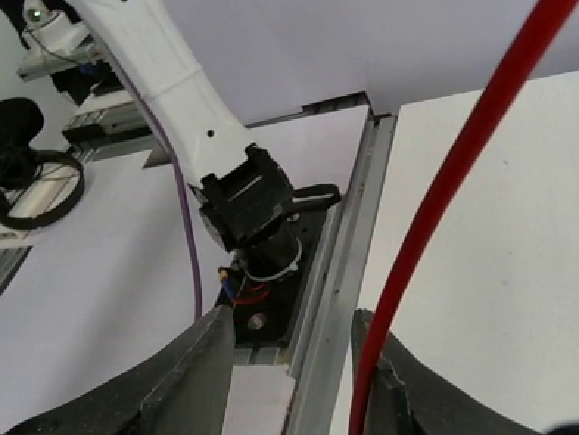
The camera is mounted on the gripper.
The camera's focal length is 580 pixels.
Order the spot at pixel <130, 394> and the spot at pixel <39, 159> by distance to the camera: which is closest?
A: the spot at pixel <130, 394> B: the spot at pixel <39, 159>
A
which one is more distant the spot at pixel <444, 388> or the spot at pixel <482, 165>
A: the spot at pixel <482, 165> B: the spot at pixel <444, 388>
A
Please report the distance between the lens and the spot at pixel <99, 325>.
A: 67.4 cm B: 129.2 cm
A
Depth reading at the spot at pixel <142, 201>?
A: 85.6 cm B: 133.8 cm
A
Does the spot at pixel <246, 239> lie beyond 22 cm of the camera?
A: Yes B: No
A
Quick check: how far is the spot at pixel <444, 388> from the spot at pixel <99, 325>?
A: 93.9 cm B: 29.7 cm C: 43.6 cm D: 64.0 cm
D
